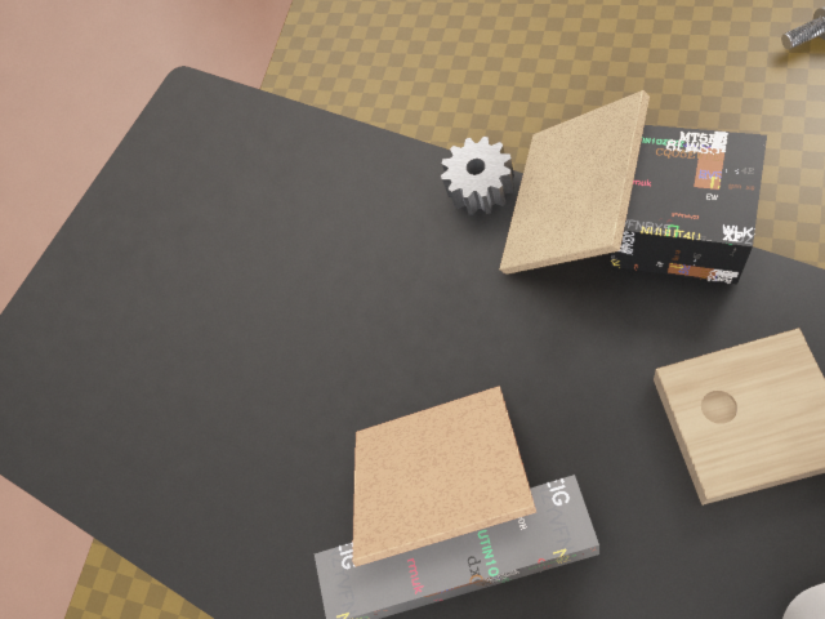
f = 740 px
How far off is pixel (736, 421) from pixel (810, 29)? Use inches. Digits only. 9
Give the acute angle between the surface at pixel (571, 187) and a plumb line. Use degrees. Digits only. 52
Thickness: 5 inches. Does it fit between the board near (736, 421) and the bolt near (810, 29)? yes
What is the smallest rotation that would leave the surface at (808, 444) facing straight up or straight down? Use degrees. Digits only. 0
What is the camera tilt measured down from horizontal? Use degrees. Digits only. 64
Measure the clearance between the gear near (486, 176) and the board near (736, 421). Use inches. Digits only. 5
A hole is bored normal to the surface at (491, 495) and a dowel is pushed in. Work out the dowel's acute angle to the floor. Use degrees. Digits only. 52
